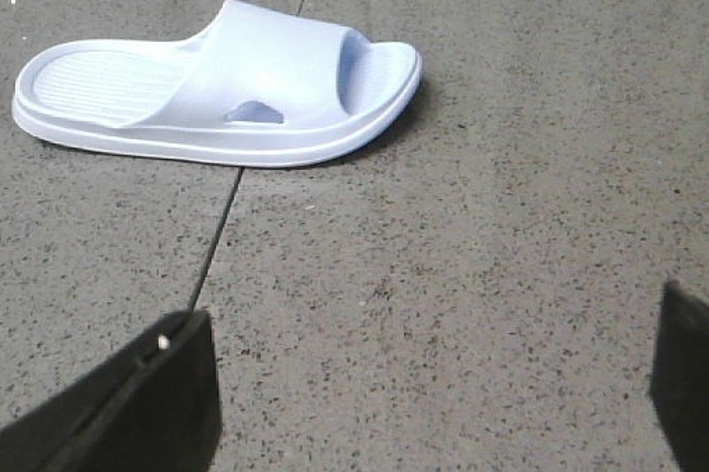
teleop here, will the slipper at (270, 89) fit between the pads at 5 centimetres open? Answer: nope
What's the biggest dimension of the slipper at (270, 89)? Answer: 23.0 centimetres
